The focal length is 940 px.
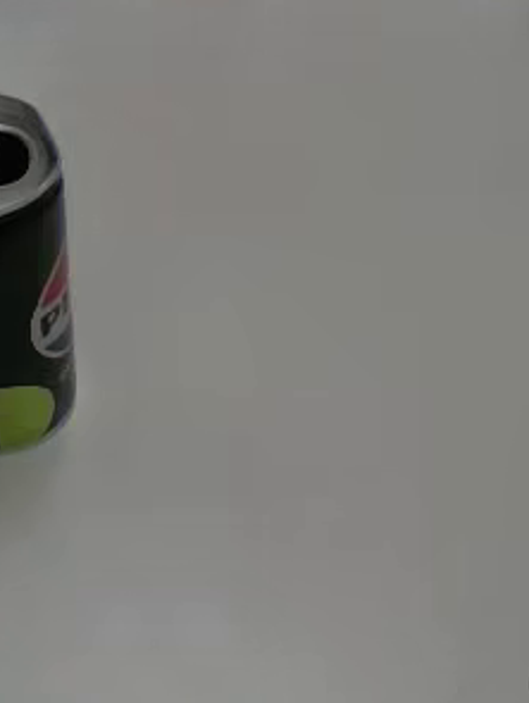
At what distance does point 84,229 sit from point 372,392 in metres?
0.130

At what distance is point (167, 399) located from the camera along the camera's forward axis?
32.1 centimetres

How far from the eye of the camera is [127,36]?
46.3cm

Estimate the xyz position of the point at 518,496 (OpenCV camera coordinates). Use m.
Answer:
(0.084, 0.048, 0.317)

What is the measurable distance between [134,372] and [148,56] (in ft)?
0.646

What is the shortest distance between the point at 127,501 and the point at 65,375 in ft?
0.146

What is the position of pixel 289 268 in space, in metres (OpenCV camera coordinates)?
(0.009, -0.032, 0.372)

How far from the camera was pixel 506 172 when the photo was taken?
0.434m

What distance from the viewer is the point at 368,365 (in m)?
0.345

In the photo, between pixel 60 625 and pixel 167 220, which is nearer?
pixel 60 625

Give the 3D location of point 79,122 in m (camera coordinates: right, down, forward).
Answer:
(-0.082, -0.101, 0.414)

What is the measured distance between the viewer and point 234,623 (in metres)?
0.271

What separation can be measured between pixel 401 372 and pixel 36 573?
15.0 centimetres

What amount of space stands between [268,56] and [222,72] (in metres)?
0.029

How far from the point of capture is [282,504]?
300 millimetres

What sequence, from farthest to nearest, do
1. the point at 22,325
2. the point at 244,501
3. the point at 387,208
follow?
the point at 387,208, the point at 244,501, the point at 22,325

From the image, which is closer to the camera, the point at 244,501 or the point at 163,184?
the point at 244,501

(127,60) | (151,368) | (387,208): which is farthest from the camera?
(127,60)

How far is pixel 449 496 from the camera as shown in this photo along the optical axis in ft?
1.025

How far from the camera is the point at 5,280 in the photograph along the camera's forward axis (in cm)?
24.3

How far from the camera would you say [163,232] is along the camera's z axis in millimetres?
375

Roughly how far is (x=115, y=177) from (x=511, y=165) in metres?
0.179

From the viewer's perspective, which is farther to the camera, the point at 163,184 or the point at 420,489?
the point at 163,184
